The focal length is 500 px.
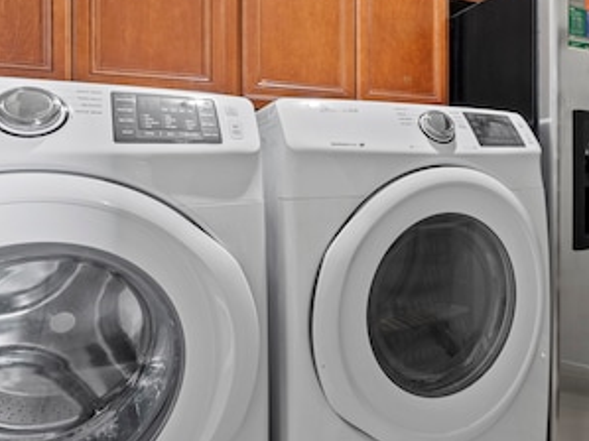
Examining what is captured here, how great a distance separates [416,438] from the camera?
1.01 meters

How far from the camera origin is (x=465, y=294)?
113 cm

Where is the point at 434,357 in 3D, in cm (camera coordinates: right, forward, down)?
(32, 112, 31)

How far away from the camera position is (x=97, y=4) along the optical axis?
1398 millimetres

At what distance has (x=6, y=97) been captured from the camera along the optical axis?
0.84 meters

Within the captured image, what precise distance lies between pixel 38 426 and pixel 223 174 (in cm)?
50

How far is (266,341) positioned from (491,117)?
0.71m

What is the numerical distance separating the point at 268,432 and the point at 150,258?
16.7 inches

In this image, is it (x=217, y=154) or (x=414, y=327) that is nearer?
(x=217, y=154)

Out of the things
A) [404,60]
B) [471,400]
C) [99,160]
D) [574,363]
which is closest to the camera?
[99,160]

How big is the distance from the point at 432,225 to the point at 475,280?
0.19 meters

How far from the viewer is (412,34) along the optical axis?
1663 mm

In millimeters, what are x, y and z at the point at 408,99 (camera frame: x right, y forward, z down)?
(410, 1686, -430)

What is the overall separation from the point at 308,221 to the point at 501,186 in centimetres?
45

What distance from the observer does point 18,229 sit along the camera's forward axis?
0.78m

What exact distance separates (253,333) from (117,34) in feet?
3.13

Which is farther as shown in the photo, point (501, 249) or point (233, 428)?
point (501, 249)

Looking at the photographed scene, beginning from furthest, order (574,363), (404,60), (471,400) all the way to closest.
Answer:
(404,60) → (574,363) → (471,400)

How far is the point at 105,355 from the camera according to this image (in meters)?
0.96

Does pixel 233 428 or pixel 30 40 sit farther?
pixel 30 40

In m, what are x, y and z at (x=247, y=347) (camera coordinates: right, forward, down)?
(-0.06, 0.88, 0.20)

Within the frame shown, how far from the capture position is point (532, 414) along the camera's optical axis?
3.77ft

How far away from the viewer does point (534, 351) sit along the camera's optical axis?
3.63 ft
